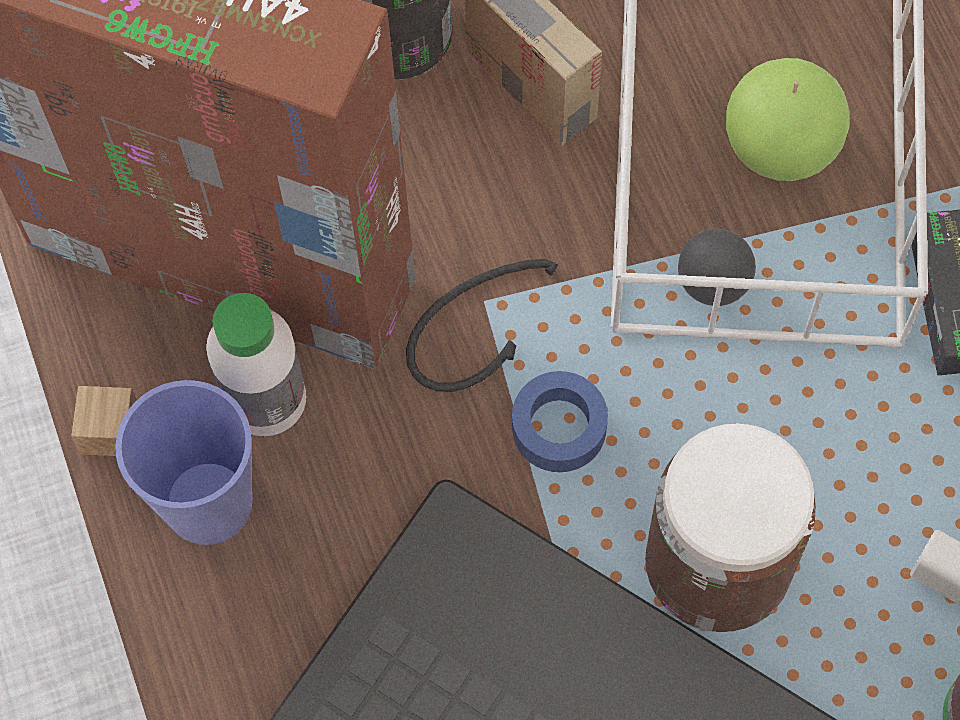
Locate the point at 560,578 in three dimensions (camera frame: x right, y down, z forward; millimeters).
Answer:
(42, 115, 1123)

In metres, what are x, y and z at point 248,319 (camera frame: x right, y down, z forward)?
(-0.117, -0.020, 1.077)

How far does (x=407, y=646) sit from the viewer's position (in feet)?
3.640

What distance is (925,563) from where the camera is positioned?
43.49 inches

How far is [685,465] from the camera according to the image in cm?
103.3

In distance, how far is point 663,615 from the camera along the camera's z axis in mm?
1115

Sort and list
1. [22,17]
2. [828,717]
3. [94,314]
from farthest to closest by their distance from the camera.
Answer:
[94,314] → [828,717] → [22,17]

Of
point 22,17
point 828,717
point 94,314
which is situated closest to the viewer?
point 22,17

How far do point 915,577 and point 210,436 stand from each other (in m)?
0.380

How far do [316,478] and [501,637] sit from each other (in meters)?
0.137

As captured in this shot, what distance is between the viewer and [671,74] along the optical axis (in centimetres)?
125.1

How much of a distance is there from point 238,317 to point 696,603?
0.896 ft

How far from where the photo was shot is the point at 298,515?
1.151m

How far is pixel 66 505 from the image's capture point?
1941 mm

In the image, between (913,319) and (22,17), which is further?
(913,319)

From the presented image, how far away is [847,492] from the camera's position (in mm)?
1151

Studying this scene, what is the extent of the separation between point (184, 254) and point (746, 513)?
1.088 feet

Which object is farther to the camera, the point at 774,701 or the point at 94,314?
the point at 94,314

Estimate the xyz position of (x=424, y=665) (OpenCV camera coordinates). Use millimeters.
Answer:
(-29, 158, 1106)

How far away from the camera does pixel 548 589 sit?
112.1cm

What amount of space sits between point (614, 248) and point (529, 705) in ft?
0.877

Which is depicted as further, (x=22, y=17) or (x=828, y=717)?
(x=828, y=717)

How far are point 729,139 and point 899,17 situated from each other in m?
0.142
